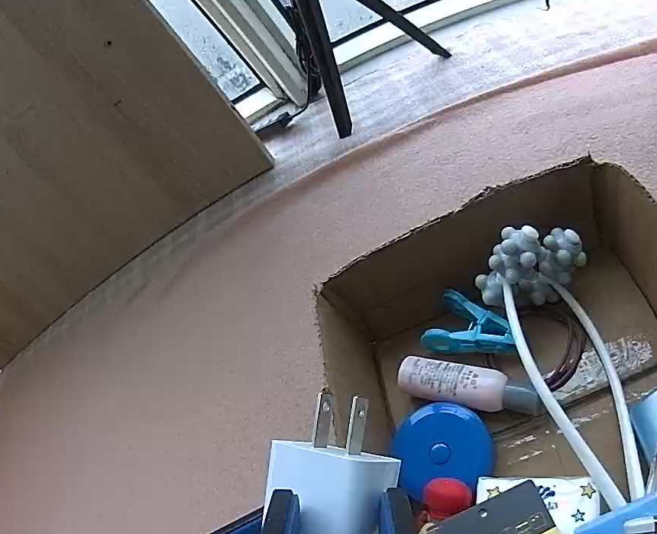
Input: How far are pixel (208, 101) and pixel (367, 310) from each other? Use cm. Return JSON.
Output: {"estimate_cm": 28.2}
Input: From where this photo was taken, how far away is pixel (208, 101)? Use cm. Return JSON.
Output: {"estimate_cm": 42.4}
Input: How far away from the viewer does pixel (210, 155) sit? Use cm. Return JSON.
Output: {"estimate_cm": 45.7}
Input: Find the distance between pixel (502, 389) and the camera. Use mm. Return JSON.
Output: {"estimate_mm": 199}
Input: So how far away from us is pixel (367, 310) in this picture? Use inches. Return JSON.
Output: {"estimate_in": 10.2}
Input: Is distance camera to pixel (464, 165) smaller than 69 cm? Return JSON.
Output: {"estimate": true}
